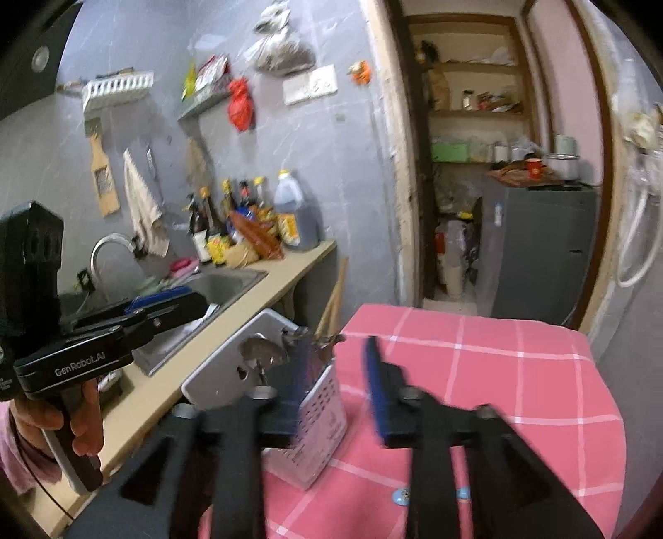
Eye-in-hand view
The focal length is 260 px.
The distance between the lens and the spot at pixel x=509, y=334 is 0.33 m.
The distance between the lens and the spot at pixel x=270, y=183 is 0.82 m.
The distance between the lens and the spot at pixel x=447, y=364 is 0.32 m.
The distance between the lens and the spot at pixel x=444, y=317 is 0.42 m.
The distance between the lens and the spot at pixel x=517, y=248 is 0.86 m.
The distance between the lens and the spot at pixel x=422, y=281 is 0.90 m.
